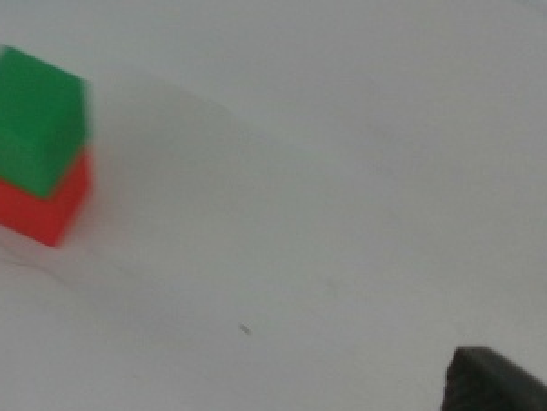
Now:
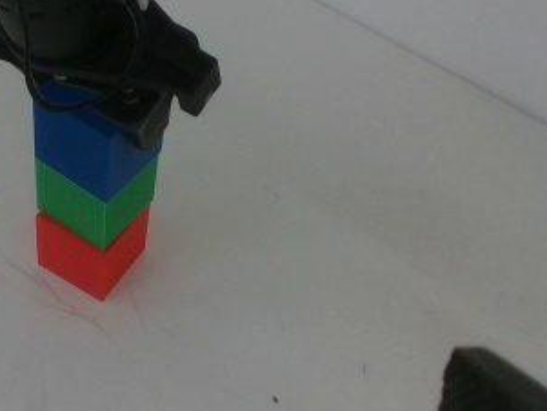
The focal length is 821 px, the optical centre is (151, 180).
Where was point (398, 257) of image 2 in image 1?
[359, 162]
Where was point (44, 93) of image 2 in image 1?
moved
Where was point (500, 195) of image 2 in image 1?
[460, 83]
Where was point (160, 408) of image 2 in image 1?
[127, 352]
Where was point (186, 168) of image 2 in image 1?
[130, 93]
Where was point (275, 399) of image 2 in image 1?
[244, 327]
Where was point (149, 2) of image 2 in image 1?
moved
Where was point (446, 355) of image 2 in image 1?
[414, 260]
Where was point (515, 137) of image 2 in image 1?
[472, 17]
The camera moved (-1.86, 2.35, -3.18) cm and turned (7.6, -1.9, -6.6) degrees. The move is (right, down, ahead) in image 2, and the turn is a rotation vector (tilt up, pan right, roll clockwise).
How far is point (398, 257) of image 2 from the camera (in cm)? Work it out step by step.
In image 1: (359, 162)
Lens distortion: small
With the camera's turn undone = (359, 162) rotated by (-7.6, 1.9, 6.6) degrees = (384, 298)
Disparity in y = 298 - 257 = 41 px
Pixels from centre = 298 - 180 = 118 px
Depth = (focal length × move down - pixels from centre × move ahead) / disparity = (821 × 2.35 - 118 × (-3.18)) / 41 = (1929.35 - (-375.24)) / 41 = 2304.59 / 41 = 56.2 cm
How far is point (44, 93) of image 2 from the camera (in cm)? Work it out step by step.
In image 1: it moved, so can't triangulate
Depth by eye ≈ 39.1 cm
